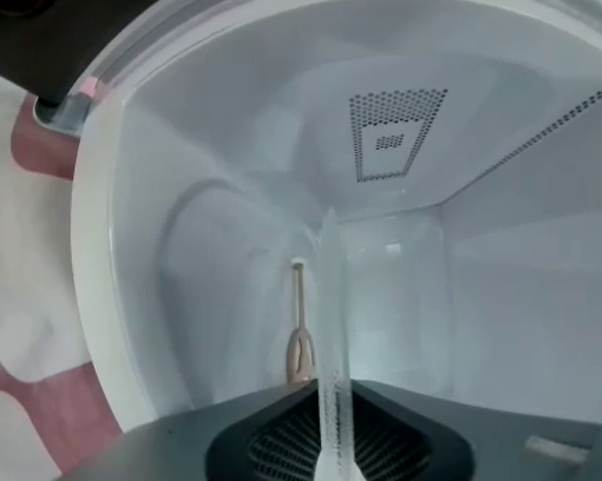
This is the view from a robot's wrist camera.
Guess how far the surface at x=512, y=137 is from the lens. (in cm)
The depth is 9.1 centimeters.
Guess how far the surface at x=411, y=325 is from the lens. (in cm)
The depth is 25.1 centimeters.
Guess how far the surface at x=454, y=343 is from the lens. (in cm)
The depth is 21.3 centimeters.
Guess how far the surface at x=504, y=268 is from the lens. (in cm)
The depth is 12.8 centimeters.
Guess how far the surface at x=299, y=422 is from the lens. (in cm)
The depth is 7.2 centimeters.
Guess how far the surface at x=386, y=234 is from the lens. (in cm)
The depth is 27.3 centimeters.
